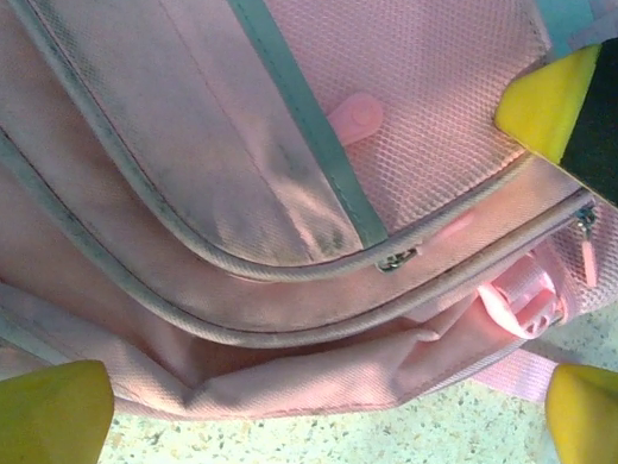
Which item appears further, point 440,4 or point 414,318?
point 414,318

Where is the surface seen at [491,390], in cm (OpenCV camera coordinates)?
(10.2, 8.8, 25.7)

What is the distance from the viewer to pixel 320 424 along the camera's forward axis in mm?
224

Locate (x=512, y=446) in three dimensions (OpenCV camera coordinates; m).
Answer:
(0.114, 0.120, 0.257)

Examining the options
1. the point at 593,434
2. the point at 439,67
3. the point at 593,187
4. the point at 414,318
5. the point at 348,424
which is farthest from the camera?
the point at 348,424

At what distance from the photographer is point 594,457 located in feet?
0.255

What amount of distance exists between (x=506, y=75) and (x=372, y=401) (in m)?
0.123

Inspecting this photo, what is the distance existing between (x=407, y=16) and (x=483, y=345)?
0.133m

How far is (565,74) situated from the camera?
0.422 ft

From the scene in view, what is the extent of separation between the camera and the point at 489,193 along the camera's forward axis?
16.0 cm

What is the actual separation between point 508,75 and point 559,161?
0.044 meters

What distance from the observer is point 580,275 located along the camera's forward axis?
0.206 meters

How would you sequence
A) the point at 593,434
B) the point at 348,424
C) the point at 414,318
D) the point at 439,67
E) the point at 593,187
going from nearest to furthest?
1. the point at 593,434
2. the point at 593,187
3. the point at 439,67
4. the point at 414,318
5. the point at 348,424

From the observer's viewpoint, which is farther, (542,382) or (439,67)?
(542,382)

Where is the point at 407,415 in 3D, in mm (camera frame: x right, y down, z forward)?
(51, 95, 239)

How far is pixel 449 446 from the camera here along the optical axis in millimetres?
245

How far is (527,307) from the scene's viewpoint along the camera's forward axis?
0.649ft

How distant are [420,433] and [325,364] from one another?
0.115m

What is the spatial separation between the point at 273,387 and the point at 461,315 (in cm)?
8.8

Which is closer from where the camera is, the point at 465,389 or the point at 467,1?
the point at 467,1

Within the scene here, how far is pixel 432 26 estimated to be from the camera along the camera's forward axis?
15.5cm

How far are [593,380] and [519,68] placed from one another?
0.380 feet

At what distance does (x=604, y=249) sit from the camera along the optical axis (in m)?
0.204
